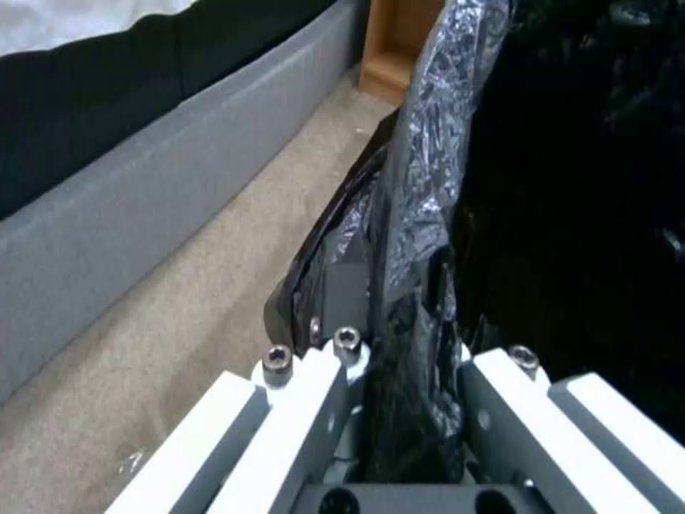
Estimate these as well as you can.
The spot at (x=310, y=400) and the spot at (x=171, y=24): distance? (Unit: centimetres) Round it.
=> 54 cm.
Need to know the nearer one: the spot at (x=310, y=80) or the spot at (x=125, y=113).
=> The spot at (x=125, y=113).
What depth does the camera see the spot at (x=453, y=35) at? (Unit: centimetres) Round it.
=> 11 cm.
What depth would a depth sensor at the camera report for the spot at (x=23, y=71)? (Unit: centimetres) Round it.
=> 34 cm.
